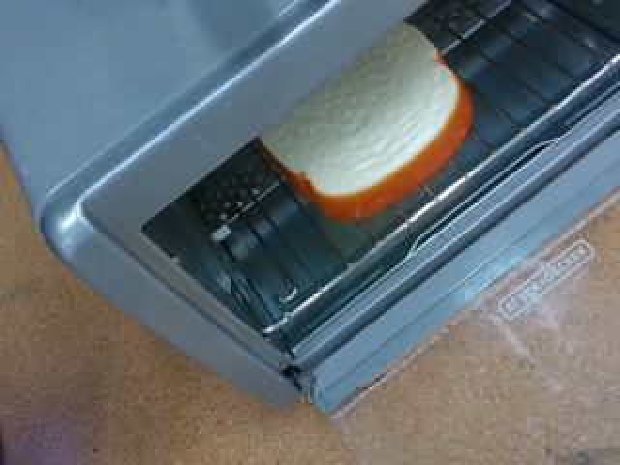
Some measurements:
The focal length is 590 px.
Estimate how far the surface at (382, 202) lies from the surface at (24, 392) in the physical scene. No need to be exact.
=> roughly 370 millimetres
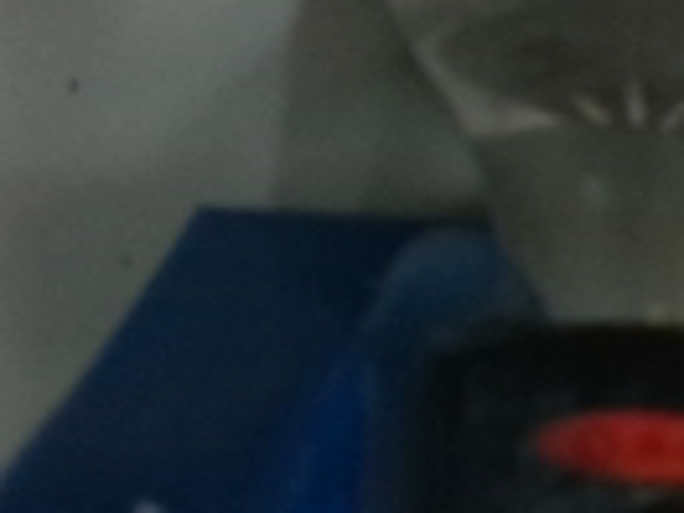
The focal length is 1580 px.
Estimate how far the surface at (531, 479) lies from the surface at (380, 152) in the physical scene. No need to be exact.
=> roughly 40 millimetres
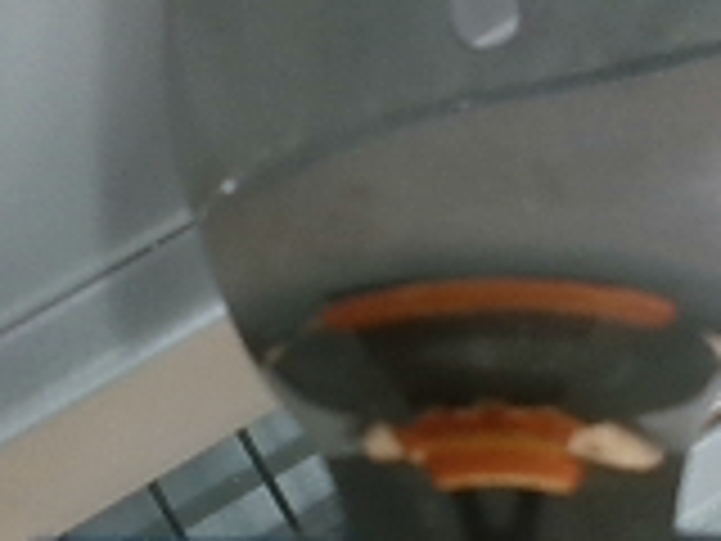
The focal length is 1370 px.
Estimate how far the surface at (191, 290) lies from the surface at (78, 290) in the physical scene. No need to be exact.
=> roughly 11 millimetres
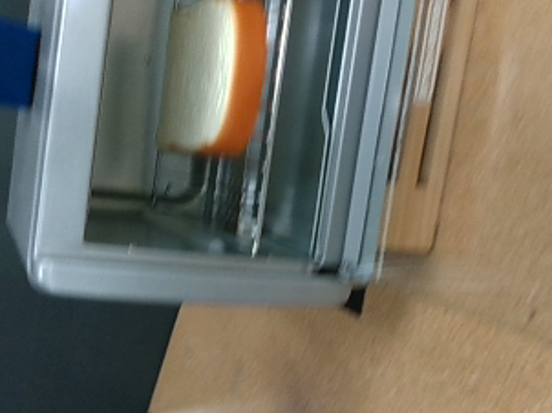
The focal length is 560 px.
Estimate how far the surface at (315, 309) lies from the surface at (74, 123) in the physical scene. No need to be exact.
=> roughly 285 millimetres
